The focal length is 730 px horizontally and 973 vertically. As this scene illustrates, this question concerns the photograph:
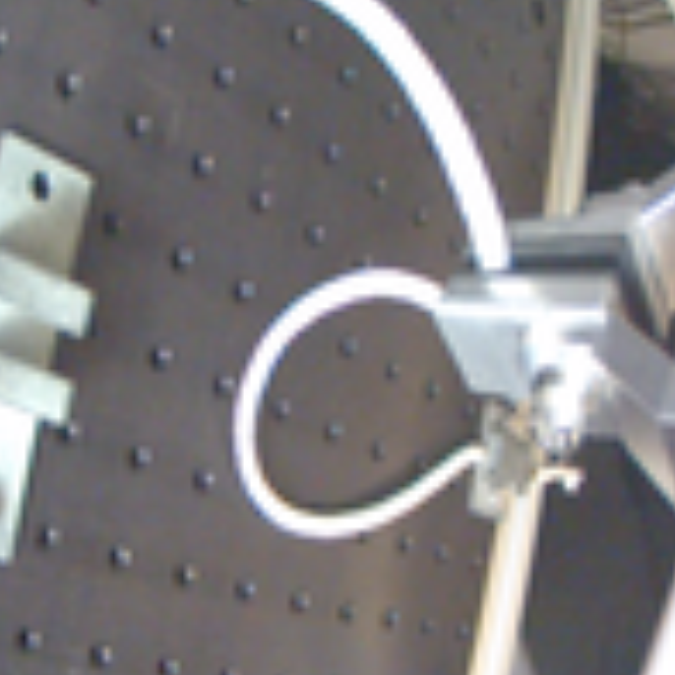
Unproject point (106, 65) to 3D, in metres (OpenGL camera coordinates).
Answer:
(-0.070, 0.062, -0.210)

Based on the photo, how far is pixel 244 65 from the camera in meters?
0.242

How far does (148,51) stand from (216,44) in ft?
0.085

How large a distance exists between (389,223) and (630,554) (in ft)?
0.863

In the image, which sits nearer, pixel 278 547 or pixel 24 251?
pixel 24 251

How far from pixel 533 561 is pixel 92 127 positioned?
26.9 centimetres

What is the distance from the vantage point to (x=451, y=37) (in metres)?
0.310

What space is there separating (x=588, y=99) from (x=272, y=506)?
0.804 feet

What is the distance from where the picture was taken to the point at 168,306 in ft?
0.745

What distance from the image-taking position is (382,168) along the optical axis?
285mm

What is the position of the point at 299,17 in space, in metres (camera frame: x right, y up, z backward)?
(-0.014, 0.087, -0.257)

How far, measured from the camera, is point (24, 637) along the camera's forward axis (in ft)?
0.658

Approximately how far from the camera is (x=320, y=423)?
26.8 centimetres

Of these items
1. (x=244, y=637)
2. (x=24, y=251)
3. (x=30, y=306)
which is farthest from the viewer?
(x=244, y=637)

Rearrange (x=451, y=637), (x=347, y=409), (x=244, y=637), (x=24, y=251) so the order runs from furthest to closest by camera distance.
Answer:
(x=451, y=637)
(x=347, y=409)
(x=244, y=637)
(x=24, y=251)

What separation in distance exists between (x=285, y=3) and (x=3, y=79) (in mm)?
105

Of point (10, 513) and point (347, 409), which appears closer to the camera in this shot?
point (10, 513)

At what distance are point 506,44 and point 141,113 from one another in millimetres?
192

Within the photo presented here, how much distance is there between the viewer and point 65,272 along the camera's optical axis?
0.201 meters

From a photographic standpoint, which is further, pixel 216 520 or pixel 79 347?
pixel 216 520

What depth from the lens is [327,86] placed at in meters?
0.266

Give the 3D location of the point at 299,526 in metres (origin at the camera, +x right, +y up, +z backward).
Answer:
(-0.014, -0.051, -0.261)

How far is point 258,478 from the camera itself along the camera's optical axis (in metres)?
0.247
